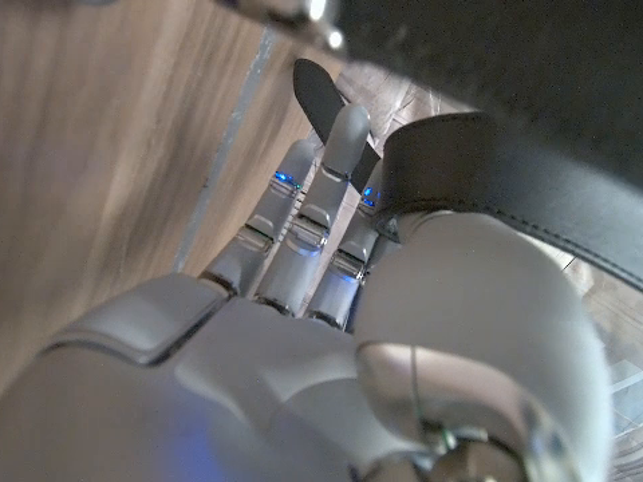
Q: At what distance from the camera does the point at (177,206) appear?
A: 18.6 cm
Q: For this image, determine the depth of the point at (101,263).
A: 14.3 cm
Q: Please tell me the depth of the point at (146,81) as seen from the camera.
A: 11.2 cm
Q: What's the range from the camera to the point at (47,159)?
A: 9.3 cm
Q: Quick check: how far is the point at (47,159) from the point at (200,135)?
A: 8.2 cm
